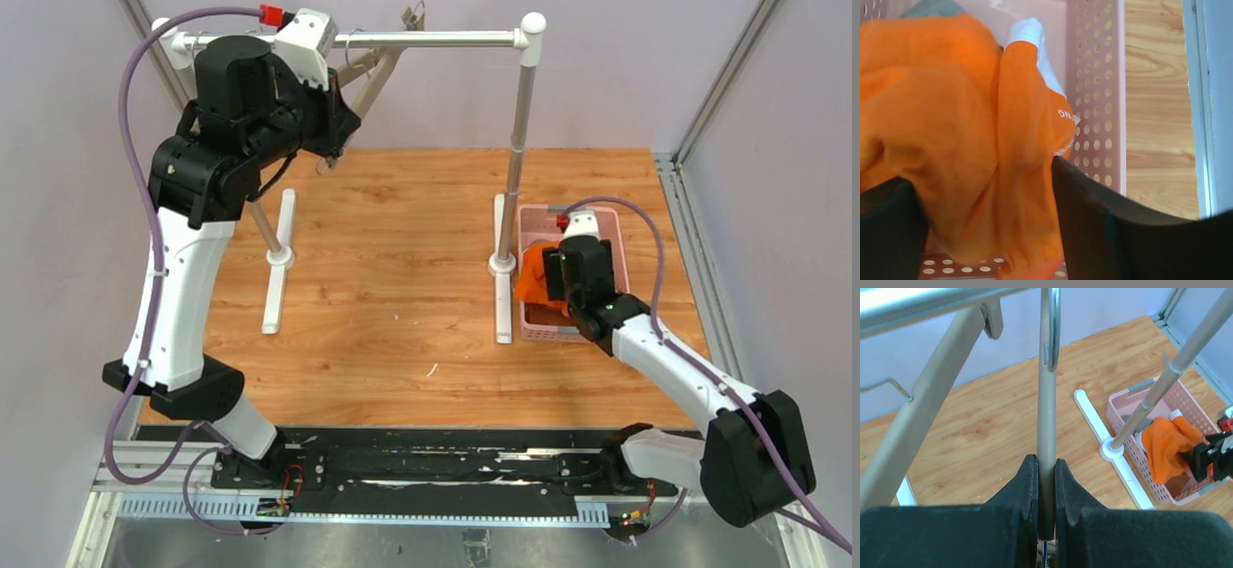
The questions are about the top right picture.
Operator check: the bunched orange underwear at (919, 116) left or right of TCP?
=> For the bunched orange underwear at (919, 116), it's left.
